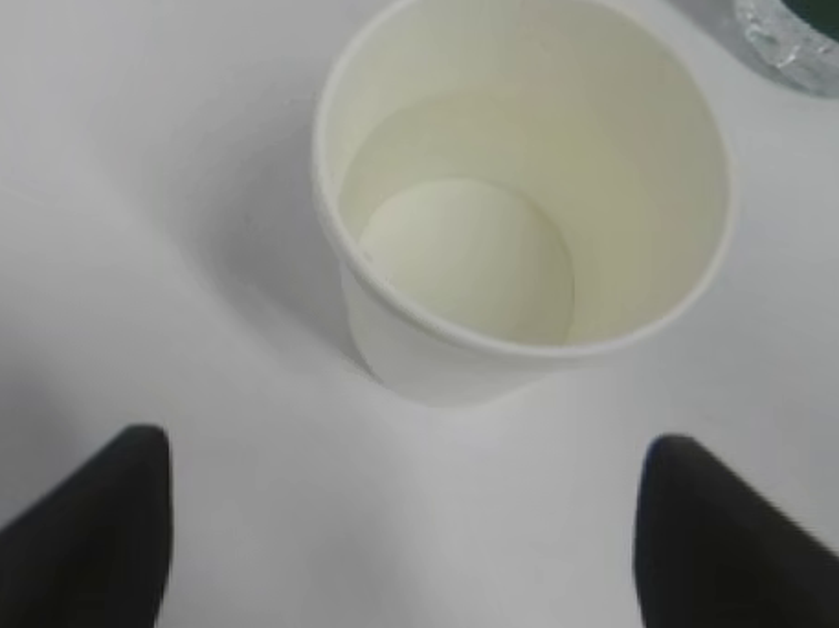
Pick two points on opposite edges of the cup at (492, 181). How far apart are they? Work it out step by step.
True span ≈ 7.3 cm
Opposite edges: (329, 236), (709, 109)
Span in the image = √((709 − 329)² + (236 − 109)²) = 401 px
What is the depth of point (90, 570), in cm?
8.8
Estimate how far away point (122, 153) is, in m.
0.240
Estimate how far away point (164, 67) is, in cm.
25.3
